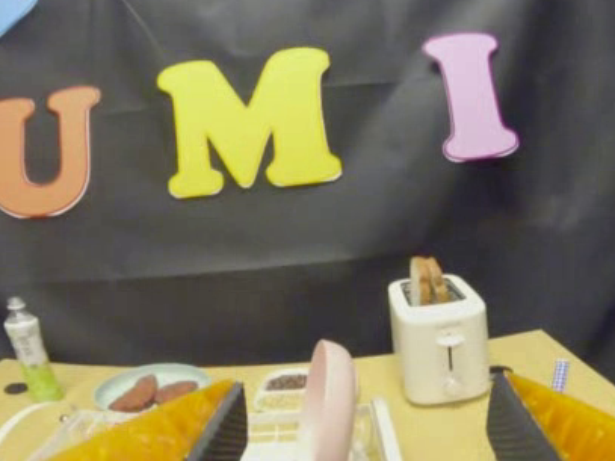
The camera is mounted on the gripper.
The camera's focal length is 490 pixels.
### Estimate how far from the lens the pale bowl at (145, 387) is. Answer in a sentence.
The z-distance from the camera to the pale bowl at (145, 387) is 30 in.

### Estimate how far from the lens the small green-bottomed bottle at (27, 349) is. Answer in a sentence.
The z-distance from the camera to the small green-bottomed bottle at (27, 349) is 26 in.

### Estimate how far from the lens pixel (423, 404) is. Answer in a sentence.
The z-distance from the camera to pixel (423, 404) is 25 in.

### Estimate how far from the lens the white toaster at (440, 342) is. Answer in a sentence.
The z-distance from the camera to the white toaster at (440, 342) is 24 in.

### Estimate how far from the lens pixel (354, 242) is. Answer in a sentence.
The z-distance from the camera to pixel (354, 242) is 37 in.

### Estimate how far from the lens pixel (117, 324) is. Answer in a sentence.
The z-distance from the camera to pixel (117, 324) is 38 in.

